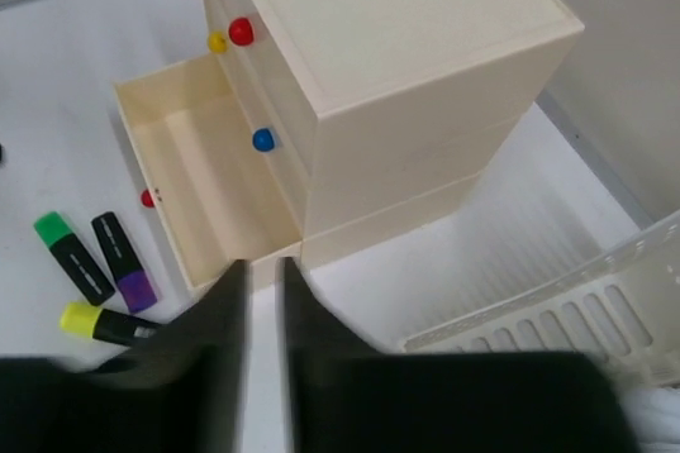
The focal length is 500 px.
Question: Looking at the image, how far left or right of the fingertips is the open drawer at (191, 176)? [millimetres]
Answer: Left: 86 mm

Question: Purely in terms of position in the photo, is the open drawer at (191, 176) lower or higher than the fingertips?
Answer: Higher

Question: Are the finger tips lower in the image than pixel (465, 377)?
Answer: No

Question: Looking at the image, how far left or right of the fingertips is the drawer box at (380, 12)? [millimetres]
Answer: Right: 63 mm

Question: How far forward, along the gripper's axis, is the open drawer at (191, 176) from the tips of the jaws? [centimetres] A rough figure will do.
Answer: Roughly 27 cm

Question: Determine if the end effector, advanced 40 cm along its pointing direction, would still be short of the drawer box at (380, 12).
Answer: No

